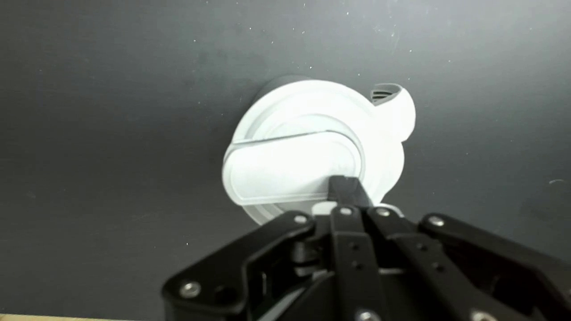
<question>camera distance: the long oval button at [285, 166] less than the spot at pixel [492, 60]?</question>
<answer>Yes.</answer>
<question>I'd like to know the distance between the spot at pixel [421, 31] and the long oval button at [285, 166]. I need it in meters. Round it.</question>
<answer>0.30</answer>
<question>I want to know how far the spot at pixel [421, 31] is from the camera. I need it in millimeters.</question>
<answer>377</answer>
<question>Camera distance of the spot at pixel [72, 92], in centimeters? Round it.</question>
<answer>38</answer>
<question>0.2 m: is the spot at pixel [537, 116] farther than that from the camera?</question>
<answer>Yes.</answer>
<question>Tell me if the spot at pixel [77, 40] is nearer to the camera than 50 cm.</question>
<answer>Yes.</answer>
